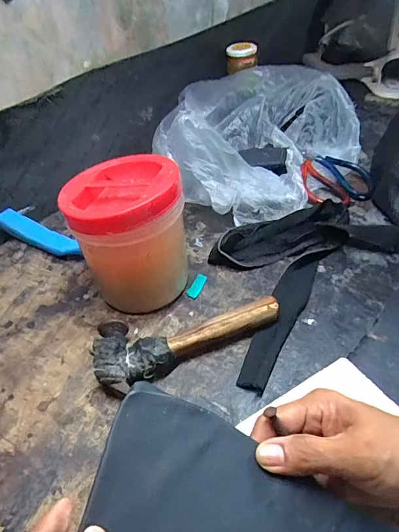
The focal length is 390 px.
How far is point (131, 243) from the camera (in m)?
0.377
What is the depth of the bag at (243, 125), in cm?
61.2
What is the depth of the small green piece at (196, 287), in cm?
46.8
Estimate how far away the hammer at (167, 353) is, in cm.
40.4
